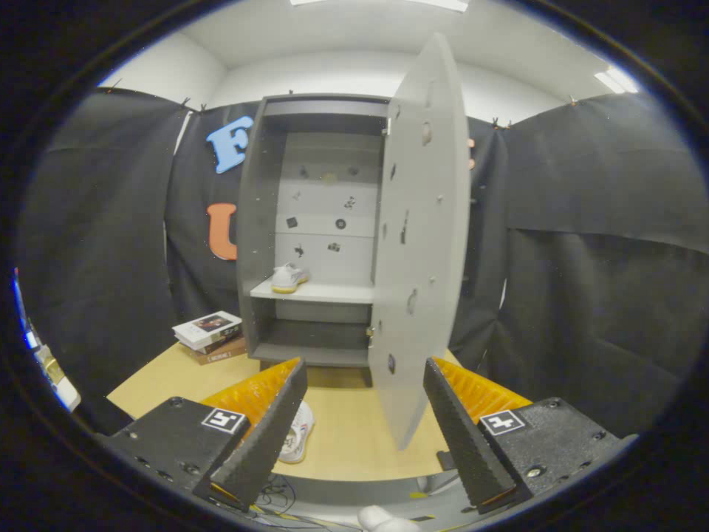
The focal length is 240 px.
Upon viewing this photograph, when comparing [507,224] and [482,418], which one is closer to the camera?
[482,418]

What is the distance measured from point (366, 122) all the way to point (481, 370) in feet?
4.842

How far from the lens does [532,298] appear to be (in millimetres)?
887

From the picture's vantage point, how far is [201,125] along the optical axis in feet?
2.833

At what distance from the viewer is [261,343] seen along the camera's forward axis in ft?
2.157

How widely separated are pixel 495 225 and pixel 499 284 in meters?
0.341

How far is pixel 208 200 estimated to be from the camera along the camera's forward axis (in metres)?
0.958

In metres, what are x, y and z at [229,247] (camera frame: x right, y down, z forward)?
(-0.579, -0.096, 0.990)

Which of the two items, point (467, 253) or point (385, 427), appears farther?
point (467, 253)

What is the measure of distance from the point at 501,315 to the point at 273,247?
45.86 inches

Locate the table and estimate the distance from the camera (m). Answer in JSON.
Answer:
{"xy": [350, 444], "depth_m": 0.392}

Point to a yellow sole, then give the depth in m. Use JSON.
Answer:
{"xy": [283, 290], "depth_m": 0.582}

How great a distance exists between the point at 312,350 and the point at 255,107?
4.418ft

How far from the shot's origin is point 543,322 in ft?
2.635

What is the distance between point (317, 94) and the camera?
0.509 m

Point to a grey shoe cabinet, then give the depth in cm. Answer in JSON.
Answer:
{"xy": [260, 222], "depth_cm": 65.4}

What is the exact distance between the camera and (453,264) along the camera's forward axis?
0.740ft

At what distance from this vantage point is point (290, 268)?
603 mm

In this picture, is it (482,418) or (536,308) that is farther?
(536,308)

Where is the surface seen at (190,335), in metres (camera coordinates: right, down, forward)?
(-0.557, 0.266, 0.624)
